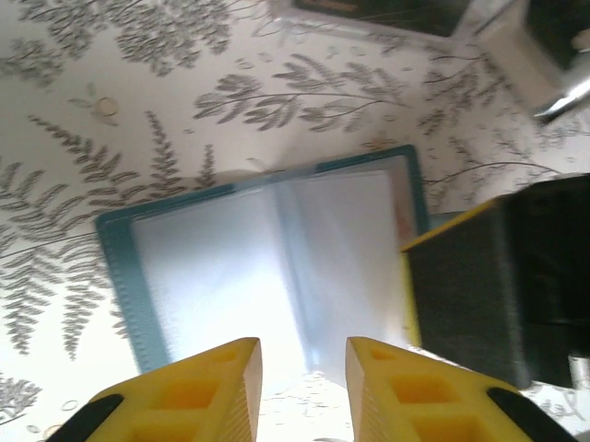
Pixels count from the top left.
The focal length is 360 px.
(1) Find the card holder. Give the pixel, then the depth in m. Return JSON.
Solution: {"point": [120, 266], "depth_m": 0.16}
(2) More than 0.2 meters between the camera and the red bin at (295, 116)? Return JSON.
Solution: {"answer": null}
